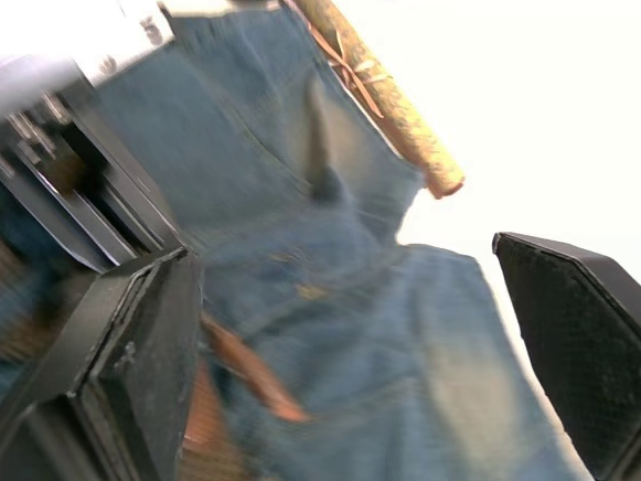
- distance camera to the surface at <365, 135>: 0.462 metres
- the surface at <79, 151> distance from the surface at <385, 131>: 0.443 metres
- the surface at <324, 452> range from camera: 0.221 metres
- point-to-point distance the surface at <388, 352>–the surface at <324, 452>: 0.085 metres
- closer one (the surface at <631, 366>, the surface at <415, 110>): the surface at <631, 366>
